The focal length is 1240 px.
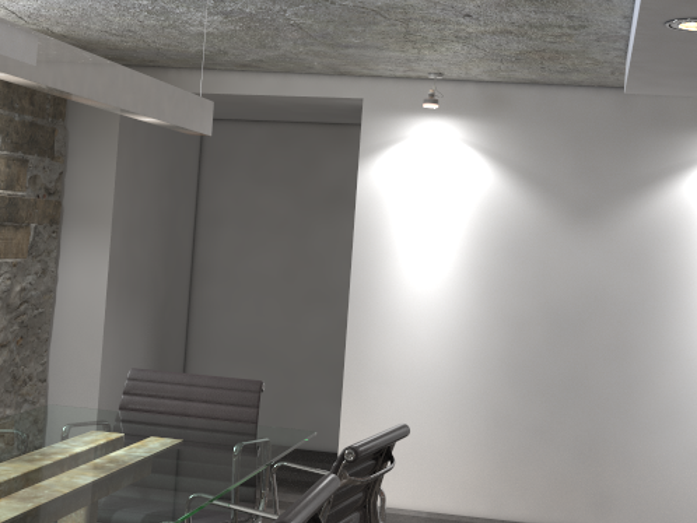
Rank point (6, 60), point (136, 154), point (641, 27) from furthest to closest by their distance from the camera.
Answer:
point (136, 154) → point (641, 27) → point (6, 60)

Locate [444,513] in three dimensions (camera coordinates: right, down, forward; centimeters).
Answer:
(47, 124, 617)

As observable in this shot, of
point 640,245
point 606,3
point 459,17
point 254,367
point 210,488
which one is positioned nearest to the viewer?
point 210,488

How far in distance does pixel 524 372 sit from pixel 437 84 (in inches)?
58.7

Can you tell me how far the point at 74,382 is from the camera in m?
6.56

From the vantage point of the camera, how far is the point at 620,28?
443cm

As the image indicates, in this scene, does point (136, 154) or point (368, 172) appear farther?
point (136, 154)

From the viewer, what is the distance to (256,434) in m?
3.83

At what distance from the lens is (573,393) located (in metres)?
6.05

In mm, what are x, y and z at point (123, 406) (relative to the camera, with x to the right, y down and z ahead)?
(-749, 481, 4176)

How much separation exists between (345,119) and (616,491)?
273 cm

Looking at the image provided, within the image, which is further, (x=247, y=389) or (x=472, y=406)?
(x=472, y=406)

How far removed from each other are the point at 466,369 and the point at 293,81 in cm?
170

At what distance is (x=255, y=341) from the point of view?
7.78m

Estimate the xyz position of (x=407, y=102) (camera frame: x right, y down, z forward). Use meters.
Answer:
(0.30, -0.80, 6.20)

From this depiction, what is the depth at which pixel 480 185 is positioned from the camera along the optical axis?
6.13 metres

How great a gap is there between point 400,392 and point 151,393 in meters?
2.26

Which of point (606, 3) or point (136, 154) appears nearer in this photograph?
point (606, 3)

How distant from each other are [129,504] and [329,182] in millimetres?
5023

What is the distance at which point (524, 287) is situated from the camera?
20.0 feet

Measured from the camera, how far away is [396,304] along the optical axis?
20.4 ft

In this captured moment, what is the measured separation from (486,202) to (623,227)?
2.22 ft

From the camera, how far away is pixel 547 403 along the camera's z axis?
608 cm
